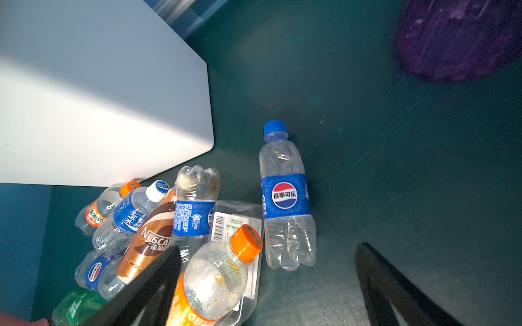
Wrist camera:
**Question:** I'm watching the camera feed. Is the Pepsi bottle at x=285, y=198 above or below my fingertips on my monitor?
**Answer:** Above

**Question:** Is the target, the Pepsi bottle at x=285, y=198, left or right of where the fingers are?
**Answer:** Right

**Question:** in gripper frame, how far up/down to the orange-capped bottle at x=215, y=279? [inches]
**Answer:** 3.4 inches down

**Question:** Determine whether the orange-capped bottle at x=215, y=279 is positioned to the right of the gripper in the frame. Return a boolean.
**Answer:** False

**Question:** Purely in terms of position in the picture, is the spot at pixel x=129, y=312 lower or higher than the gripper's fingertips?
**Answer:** Lower

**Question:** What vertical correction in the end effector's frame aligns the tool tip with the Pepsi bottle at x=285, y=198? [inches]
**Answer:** 1.6 inches down

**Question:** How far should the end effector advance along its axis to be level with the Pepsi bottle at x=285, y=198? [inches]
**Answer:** 3.6 inches

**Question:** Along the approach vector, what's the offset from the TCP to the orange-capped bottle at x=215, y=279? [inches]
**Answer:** 1.5 inches

